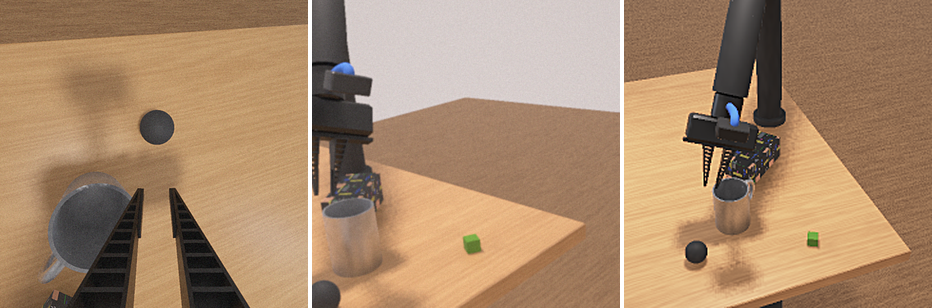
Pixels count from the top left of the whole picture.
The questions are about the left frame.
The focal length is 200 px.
How far apart are the mug at column 82, row 223 and the ball at column 157, row 127 in real space, point to point? Answer: 14.4 centimeters.
Which is nearer to the camera, would you say: the spot at column 19, row 109 or the spot at column 176, row 156? Answer: The spot at column 19, row 109.
Is the ball at column 157, row 127 further back in the scene than the spot at column 302, row 49? (Y/N) Answer: N.
Which sits in front relative to the camera, the mug at column 82, row 223 or the spot at column 214, row 110? Answer: The mug at column 82, row 223.
In the actual world, the spot at column 176, row 156 is how far from the spot at column 19, row 109? Answer: 19.5 centimeters.
The spot at column 13, row 86 is it farther from camera than the spot at column 230, row 64? (Y/N) Answer: N.
what is distance of the spot at column 260, row 13 to the camera Answer: 147.7 centimeters.
